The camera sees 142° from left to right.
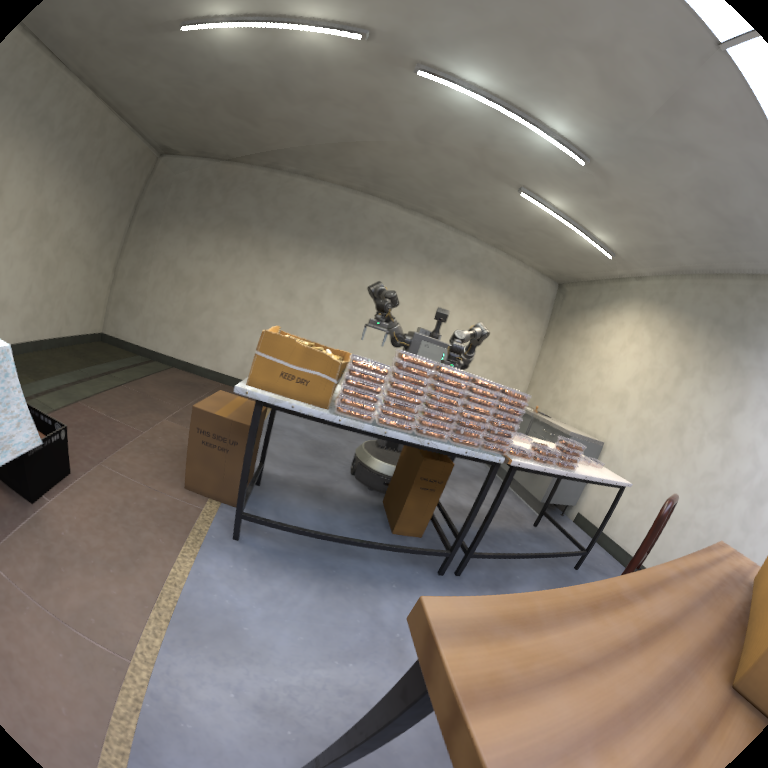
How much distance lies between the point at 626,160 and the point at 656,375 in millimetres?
1894

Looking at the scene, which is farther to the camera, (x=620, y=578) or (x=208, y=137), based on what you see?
(x=208, y=137)

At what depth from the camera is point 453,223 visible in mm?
3337

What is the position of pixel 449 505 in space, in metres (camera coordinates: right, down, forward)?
(0.527, 0.977, 2.321)

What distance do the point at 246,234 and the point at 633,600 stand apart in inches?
156.15

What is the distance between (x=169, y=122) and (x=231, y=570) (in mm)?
3980

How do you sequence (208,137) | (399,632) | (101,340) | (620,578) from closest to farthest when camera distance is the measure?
1. (620,578)
2. (399,632)
3. (208,137)
4. (101,340)

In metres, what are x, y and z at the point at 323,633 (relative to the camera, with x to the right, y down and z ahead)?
(-0.227, 0.937, 0.883)

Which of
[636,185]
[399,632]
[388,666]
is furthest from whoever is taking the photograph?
[636,185]

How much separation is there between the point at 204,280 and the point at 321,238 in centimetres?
149.0

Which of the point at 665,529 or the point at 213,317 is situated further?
the point at 213,317

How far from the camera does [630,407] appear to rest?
2.305 meters

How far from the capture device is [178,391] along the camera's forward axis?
2613 mm

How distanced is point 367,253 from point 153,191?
3.091 metres

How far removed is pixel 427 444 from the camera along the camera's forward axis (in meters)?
1.224

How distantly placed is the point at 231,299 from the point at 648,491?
466.9 cm

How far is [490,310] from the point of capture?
3739 mm

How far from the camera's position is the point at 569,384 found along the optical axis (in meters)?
3.248

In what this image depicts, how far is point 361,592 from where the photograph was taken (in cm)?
117.1

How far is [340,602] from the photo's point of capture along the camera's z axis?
1.074m

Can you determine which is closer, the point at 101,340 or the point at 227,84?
the point at 227,84

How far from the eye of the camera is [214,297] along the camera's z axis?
125.15 inches

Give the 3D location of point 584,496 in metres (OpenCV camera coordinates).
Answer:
(2.034, 1.141, 2.540)
